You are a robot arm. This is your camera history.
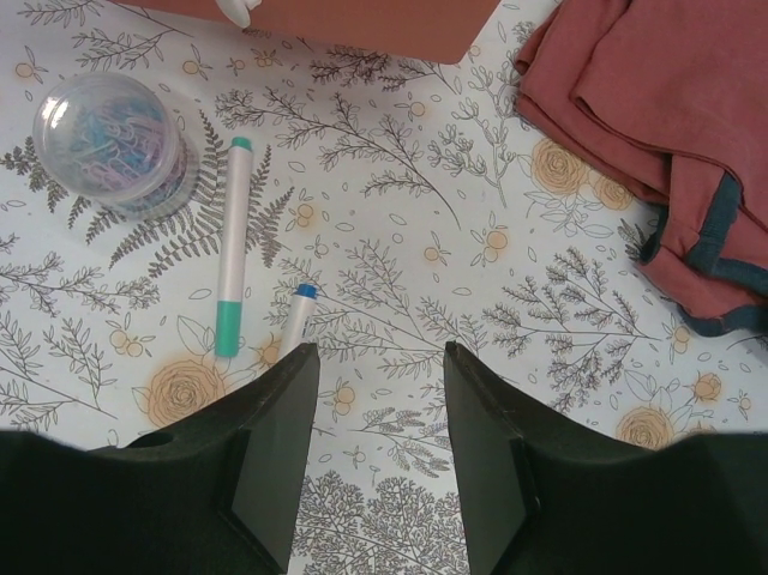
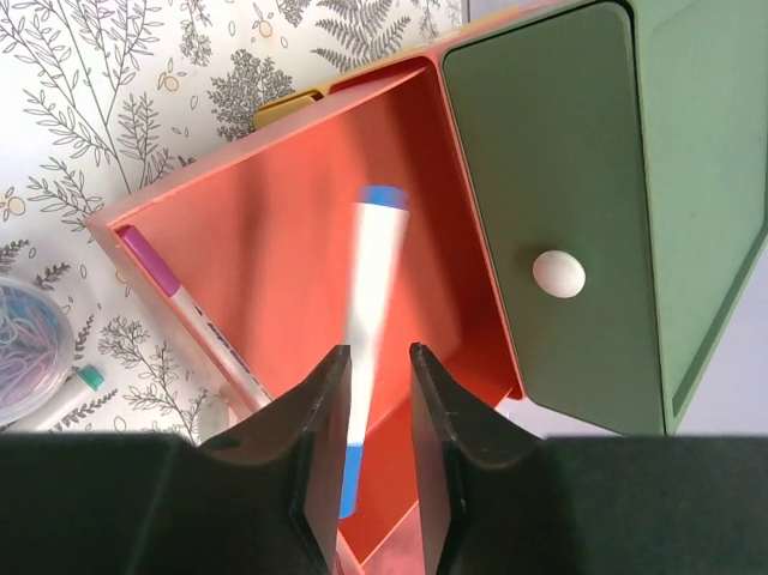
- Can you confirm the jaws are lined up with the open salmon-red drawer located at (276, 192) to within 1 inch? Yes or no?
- No.
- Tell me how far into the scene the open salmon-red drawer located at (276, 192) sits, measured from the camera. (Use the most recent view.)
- Somewhere near 8.7 inches.
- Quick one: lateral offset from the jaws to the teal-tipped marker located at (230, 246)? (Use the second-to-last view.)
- 3.3 inches to the left, more or less.
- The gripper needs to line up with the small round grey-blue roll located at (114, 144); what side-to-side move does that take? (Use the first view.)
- That's 4.9 inches to the left.
